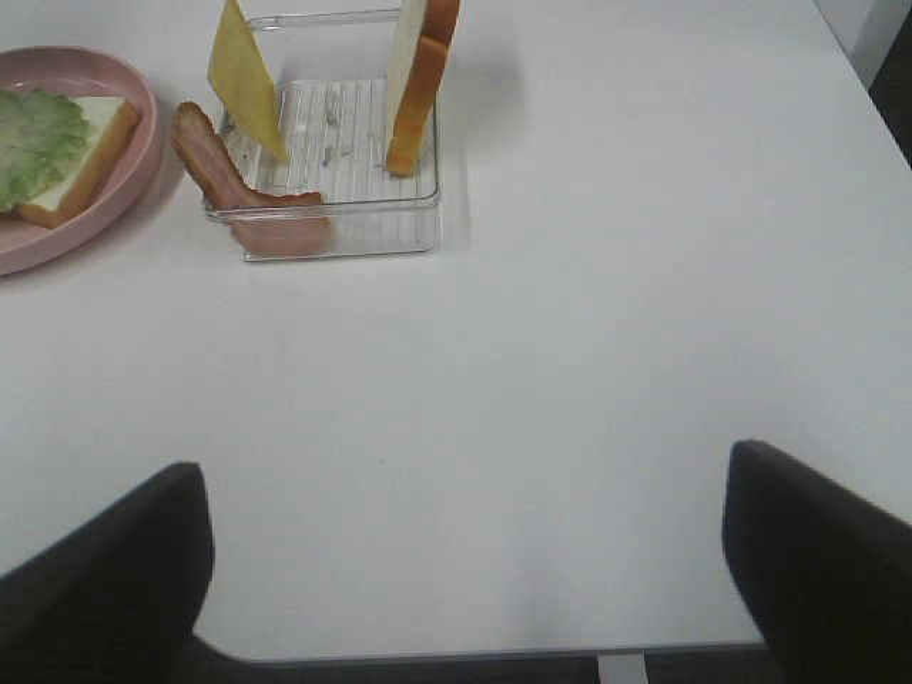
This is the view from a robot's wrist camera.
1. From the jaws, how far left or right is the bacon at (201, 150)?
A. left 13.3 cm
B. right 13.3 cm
A
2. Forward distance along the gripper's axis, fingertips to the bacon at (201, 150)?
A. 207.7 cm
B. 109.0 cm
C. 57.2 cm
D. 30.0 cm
D
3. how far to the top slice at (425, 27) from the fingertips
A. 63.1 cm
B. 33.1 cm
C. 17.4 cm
B
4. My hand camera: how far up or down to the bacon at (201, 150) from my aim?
up 1.7 cm
